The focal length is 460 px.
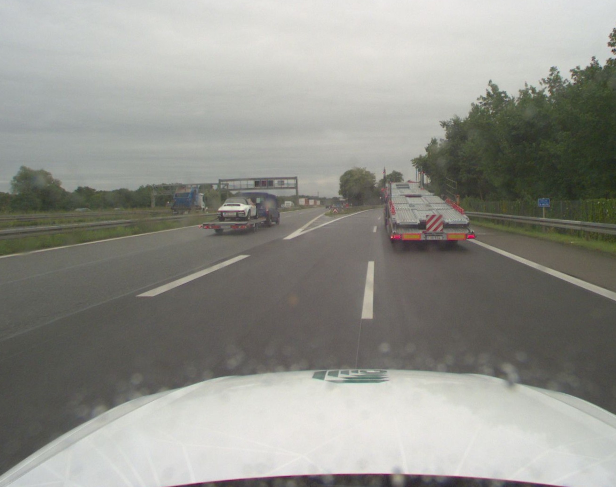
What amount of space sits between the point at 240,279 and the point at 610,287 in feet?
22.6

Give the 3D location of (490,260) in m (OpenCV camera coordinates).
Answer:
(4.74, 0.43, 11.52)

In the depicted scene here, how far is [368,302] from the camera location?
7.05m

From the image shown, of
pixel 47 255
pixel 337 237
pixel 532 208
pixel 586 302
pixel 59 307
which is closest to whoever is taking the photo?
pixel 586 302

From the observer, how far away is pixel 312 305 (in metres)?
7.07

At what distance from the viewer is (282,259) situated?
13.1m

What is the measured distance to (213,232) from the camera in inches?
927

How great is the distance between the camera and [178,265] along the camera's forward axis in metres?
12.1

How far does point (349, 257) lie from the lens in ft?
42.5

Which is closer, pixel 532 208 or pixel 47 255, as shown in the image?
pixel 47 255

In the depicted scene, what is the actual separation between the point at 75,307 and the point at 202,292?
1905 mm

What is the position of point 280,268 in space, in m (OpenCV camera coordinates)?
(-0.61, 0.57, 11.17)

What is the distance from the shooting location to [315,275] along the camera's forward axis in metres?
9.89

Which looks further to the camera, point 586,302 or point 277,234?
point 277,234

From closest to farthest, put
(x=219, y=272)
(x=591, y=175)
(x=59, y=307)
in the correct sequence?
(x=59, y=307)
(x=219, y=272)
(x=591, y=175)

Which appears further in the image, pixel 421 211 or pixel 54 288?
pixel 421 211

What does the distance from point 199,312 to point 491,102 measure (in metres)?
35.8

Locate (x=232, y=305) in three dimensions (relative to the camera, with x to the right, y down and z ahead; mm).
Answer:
(-1110, 903, 7169)

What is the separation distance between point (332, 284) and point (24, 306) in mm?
5012

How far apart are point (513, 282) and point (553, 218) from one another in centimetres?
1540

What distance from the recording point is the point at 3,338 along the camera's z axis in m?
5.83

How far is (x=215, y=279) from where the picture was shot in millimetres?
9803

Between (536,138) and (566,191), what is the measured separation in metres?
5.15
